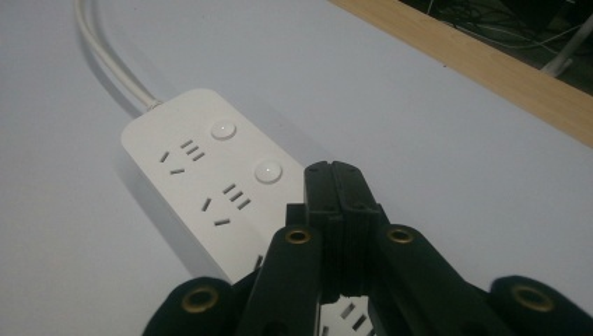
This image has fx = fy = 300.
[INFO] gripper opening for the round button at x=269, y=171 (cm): 1.4
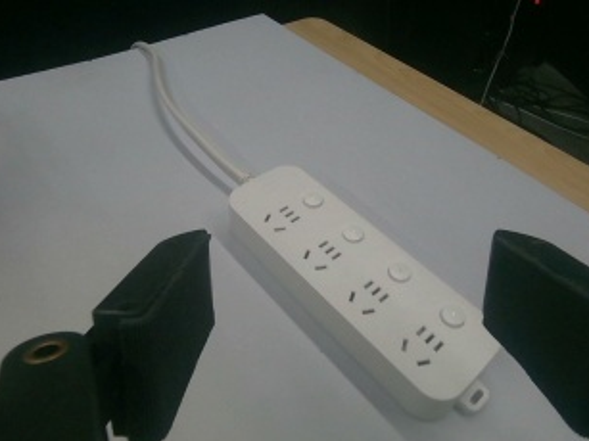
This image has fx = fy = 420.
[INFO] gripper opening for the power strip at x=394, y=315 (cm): 7.0
